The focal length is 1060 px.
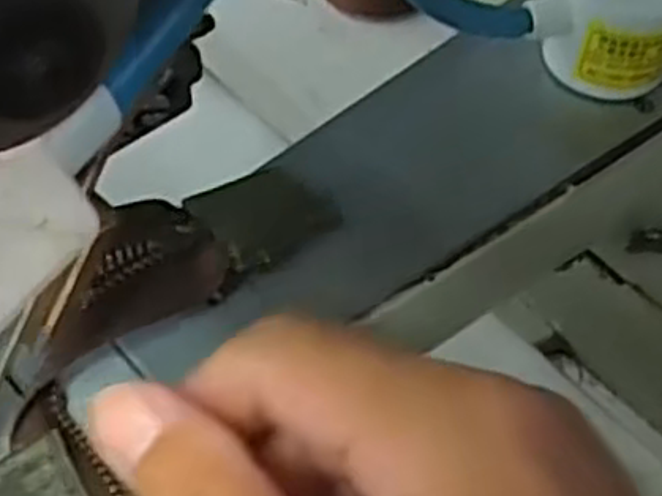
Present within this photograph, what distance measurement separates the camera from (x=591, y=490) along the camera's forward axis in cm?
17.6

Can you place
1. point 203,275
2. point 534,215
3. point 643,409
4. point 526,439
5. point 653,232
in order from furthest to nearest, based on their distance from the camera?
1. point 643,409
2. point 653,232
3. point 534,215
4. point 203,275
5. point 526,439

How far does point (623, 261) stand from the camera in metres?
0.36

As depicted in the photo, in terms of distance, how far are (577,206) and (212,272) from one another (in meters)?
0.10

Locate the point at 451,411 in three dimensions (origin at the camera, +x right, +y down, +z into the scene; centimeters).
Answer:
(2.0, 2.7, 17.6)

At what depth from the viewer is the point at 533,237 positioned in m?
0.27

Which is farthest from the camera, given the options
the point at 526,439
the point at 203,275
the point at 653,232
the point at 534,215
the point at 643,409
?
the point at 643,409

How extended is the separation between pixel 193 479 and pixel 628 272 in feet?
0.73

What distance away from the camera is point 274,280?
25.4 centimetres

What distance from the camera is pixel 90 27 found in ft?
0.33

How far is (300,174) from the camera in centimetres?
26.8

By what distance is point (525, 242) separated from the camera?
0.27 meters

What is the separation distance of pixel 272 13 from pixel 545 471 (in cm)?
38.9

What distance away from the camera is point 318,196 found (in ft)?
0.86

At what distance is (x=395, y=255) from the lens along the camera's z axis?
25.5cm

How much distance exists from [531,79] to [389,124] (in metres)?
0.05

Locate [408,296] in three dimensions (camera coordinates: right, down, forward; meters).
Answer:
(0.019, 0.012, 0.255)

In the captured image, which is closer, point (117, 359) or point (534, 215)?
point (117, 359)

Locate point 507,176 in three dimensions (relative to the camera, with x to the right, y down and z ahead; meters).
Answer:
(0.046, -0.019, 0.275)

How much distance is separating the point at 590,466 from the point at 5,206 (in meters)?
0.11

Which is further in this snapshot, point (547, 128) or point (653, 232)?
point (653, 232)

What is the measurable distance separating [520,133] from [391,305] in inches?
2.56

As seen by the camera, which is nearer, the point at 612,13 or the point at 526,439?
the point at 526,439
